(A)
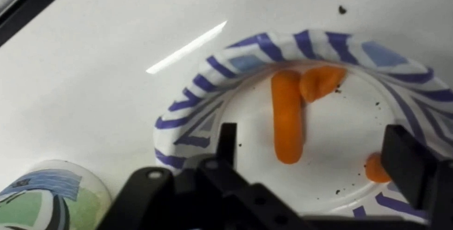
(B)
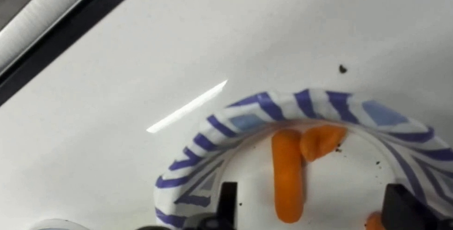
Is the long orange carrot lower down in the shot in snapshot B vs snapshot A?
yes

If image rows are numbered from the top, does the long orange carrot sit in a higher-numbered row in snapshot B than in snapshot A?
yes

